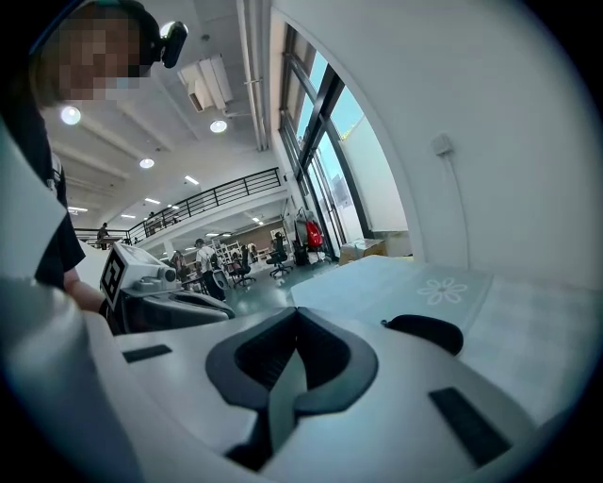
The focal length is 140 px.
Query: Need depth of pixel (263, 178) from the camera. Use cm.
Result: I'd estimate 473.2 cm.
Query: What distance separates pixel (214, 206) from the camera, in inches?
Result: Roughly 182.1 in.
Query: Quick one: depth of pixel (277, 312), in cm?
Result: Roughly 9.9 cm from the viewpoint.
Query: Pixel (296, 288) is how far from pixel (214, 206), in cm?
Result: Approximately 511.8 cm.
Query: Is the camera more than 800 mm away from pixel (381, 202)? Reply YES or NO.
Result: YES
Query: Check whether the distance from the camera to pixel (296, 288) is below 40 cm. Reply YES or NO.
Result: NO
